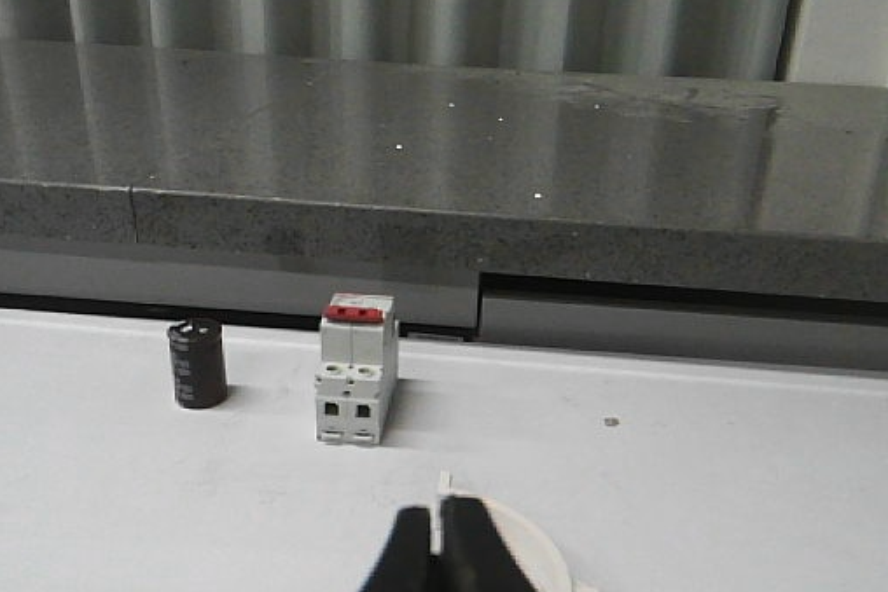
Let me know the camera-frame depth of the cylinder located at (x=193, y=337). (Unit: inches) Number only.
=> 19.4
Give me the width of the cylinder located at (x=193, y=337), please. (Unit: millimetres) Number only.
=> 28
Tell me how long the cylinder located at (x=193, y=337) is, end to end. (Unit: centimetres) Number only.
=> 5.3
